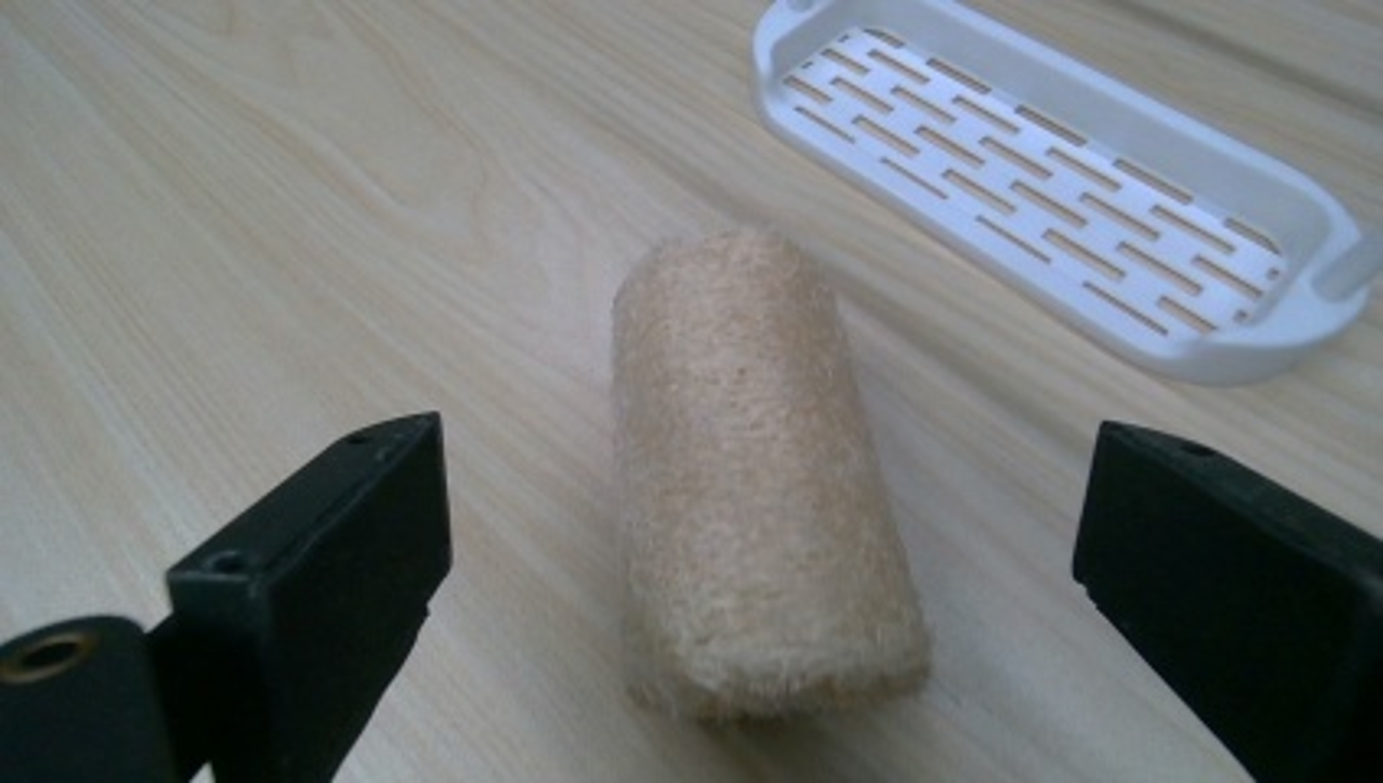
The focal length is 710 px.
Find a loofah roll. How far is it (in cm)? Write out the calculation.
Pixel: (758, 474)
Edge pixels: (748, 232), (783, 710)
Size in pixels = sqrt((783 - 748)**2 + (710 - 232)**2) = 479 px
True size ~ 7.8 cm
Distance = focal length * true size / size in pixels = 710 * 7.8 / 479 = 11.6 cm
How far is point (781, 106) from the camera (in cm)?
20.6
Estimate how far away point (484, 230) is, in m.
0.194
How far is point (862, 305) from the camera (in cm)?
17.8
